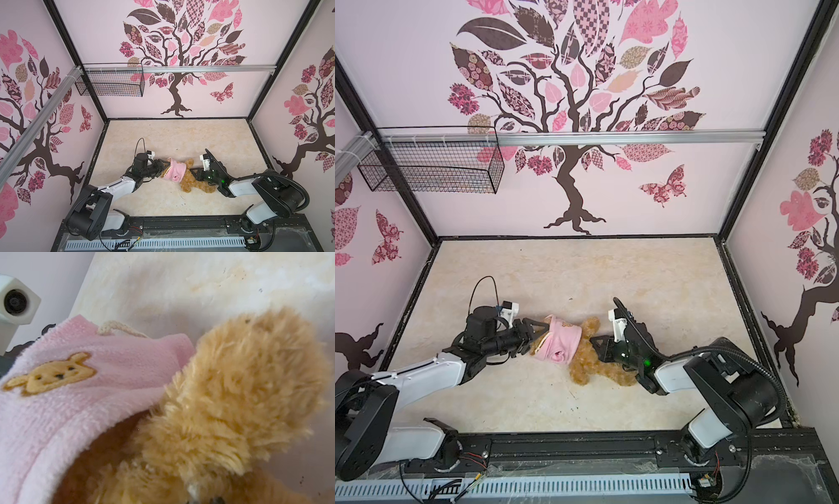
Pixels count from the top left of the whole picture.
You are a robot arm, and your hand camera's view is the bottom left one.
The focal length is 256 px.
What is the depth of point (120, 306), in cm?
38.6
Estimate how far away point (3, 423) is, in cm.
9.8
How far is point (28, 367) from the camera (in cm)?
11.1
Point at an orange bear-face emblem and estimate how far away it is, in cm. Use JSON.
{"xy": [51, 377], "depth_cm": 10.4}
